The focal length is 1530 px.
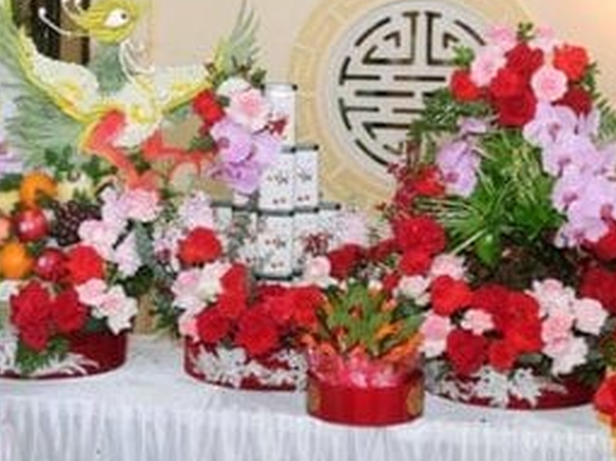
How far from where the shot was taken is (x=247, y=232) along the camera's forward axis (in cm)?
309

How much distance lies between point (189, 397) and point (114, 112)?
1.95 feet

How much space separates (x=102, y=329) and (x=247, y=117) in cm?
52

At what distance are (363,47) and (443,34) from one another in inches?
11.4

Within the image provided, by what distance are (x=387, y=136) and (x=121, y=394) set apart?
8.99 ft

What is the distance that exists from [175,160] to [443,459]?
813 mm

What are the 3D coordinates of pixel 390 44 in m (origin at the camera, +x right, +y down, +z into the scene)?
(0.29, -0.67, 5.57)

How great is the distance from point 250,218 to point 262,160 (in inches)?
4.9

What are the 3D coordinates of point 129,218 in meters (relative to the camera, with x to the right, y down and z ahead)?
(-0.35, -0.02, 3.00)

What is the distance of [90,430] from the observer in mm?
2970

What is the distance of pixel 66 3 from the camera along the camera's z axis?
3293 mm

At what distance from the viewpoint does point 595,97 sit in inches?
119

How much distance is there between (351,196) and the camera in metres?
5.54

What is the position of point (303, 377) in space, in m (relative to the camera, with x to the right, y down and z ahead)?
(-0.01, 0.30, 3.07)

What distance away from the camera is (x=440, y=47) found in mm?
5554

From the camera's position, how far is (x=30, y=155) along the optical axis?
123 inches

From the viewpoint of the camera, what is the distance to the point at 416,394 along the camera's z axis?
2.87m

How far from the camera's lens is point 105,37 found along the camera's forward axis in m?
3.13
